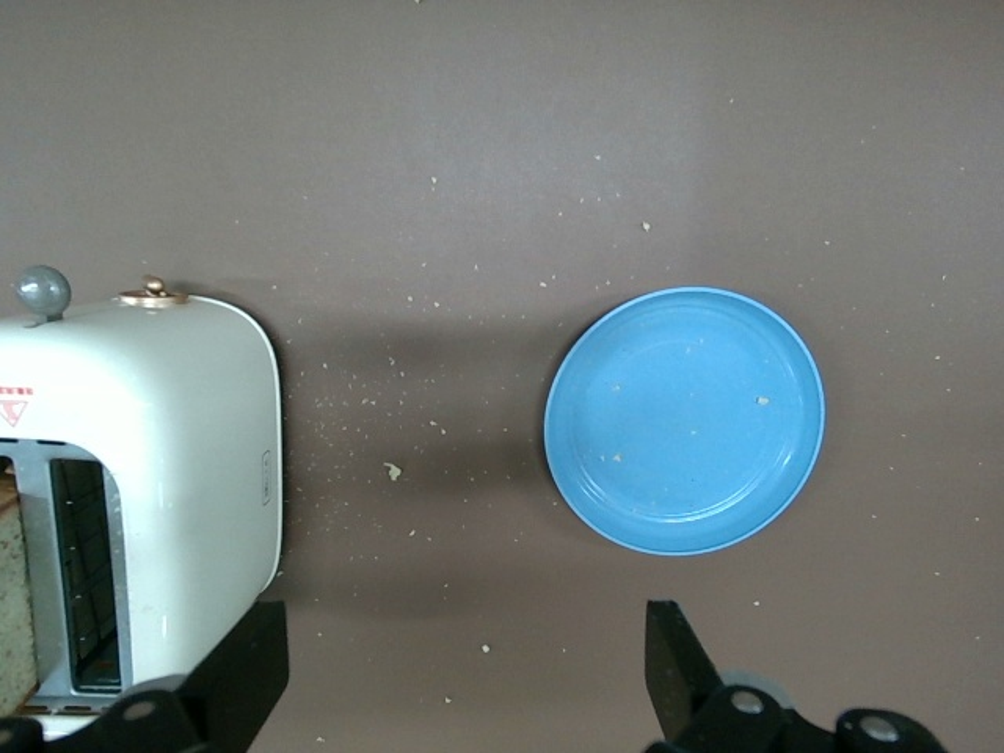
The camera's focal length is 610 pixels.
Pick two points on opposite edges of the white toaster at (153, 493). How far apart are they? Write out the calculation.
Physical span ~ 15.6 cm
Opposite edges: (23, 511), (281, 476)
Span in pixels = sqrt((281 - 23)**2 + (511 - 476)**2) = 260 px
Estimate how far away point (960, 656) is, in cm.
50.6
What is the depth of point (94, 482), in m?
0.325
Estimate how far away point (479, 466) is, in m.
0.458
